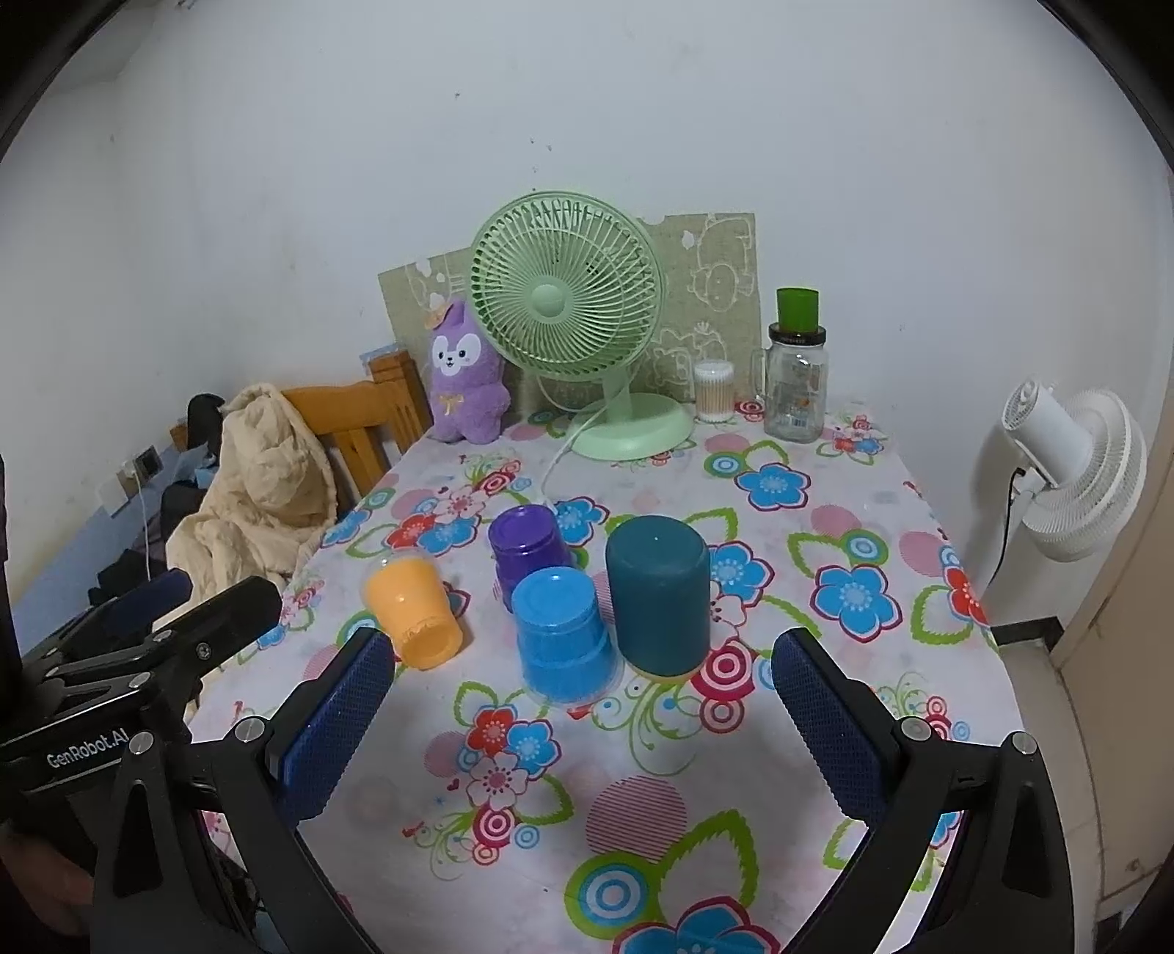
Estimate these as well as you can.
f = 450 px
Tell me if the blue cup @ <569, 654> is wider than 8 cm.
No
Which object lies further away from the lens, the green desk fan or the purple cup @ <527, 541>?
It's the green desk fan.
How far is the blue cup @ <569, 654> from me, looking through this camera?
Close to 26.5 cm.
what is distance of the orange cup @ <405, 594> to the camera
It's about 32.6 cm away.
